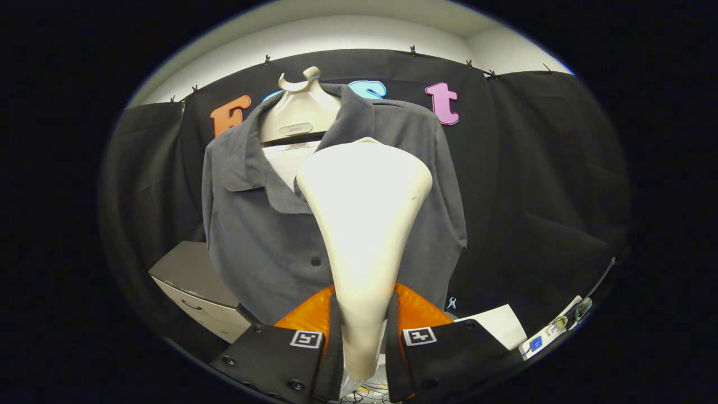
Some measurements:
1. Please verify whether the lens is less than 50 cm from the dark grey shirt at pixel [263, 235]. (Y/N)
Y
2. Let me know the depth of the spot at [366, 296]. (Unit: centimetres)
10.2 cm
3. Which of these two is further from the camera: the spot at [429, 113], the garment steamer at pixel [364, 224]?
The spot at [429, 113]
4. Check: the spot at [330, 128] nearer than 13 cm to camera? (Y/N)
N
